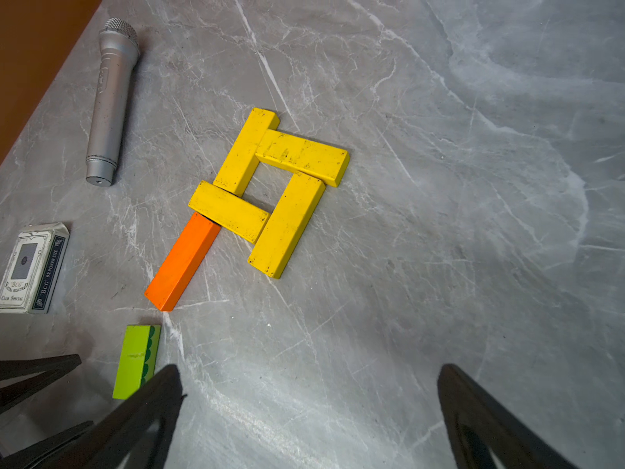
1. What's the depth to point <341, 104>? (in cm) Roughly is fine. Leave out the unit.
27
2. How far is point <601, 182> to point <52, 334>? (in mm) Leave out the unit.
525
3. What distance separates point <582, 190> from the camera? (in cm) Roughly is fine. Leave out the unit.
19
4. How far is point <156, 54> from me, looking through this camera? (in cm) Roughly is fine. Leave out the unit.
39
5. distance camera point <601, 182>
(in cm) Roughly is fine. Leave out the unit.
19
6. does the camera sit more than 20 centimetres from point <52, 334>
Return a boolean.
true
